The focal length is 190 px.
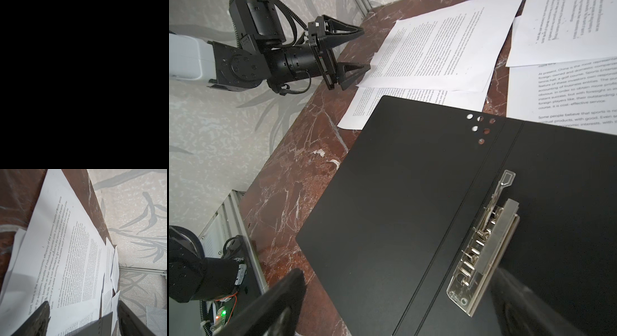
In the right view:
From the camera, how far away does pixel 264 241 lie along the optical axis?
0.392 meters

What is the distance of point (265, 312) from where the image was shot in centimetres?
6.8

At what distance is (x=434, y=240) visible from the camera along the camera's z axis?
21.7 cm

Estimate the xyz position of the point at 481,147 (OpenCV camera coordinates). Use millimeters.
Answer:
(110, -23, 234)

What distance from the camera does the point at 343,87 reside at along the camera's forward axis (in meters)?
0.424

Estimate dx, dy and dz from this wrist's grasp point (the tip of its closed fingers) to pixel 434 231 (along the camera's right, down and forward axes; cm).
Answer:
(4.8, 1.9, 12.7)

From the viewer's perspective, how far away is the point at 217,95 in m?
0.511

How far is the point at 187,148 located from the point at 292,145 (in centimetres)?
27.2

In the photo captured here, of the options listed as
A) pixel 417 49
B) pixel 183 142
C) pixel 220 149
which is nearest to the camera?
pixel 417 49

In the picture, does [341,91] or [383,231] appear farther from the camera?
[341,91]

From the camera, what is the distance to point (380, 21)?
55.4 centimetres

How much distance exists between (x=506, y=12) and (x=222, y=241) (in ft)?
2.504

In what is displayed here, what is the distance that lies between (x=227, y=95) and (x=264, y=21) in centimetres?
29.6

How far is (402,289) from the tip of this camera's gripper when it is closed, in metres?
0.142

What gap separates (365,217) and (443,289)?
0.137 m

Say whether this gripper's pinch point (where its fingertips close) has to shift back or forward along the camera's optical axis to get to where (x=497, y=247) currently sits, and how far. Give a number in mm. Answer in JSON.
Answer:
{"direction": "forward", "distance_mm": 73}

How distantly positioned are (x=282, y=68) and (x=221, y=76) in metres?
0.099

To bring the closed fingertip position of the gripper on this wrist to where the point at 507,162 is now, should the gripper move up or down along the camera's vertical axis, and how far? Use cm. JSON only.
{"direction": "up", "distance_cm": 5.6}

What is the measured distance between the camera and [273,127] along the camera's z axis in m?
0.617

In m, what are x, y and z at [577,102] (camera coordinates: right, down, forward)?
(0.199, -0.066, 0.201)

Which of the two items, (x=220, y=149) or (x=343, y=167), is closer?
(x=343, y=167)

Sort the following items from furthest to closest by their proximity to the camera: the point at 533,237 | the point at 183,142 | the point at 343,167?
1. the point at 183,142
2. the point at 343,167
3. the point at 533,237

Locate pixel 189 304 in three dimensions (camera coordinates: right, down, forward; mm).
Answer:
(-463, 292, 433)

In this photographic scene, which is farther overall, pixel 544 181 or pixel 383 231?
pixel 383 231

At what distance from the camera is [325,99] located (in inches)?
20.52

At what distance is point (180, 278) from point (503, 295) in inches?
16.87

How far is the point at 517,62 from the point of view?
0.849 ft
